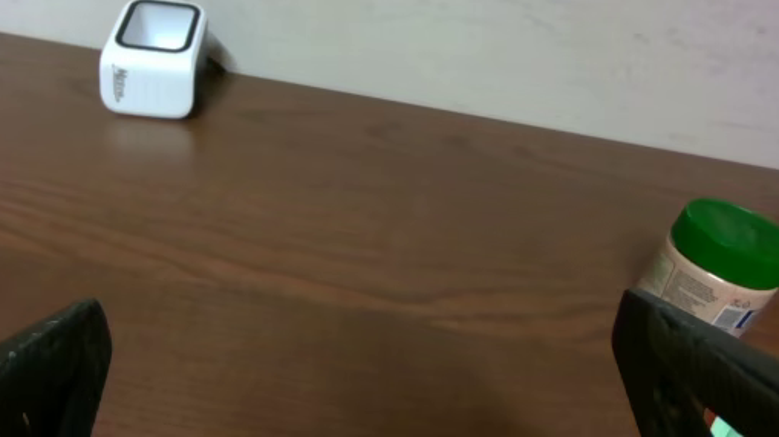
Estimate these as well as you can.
The distance separating the jar near (729, 255) from the fingertips is 308 millimeters.
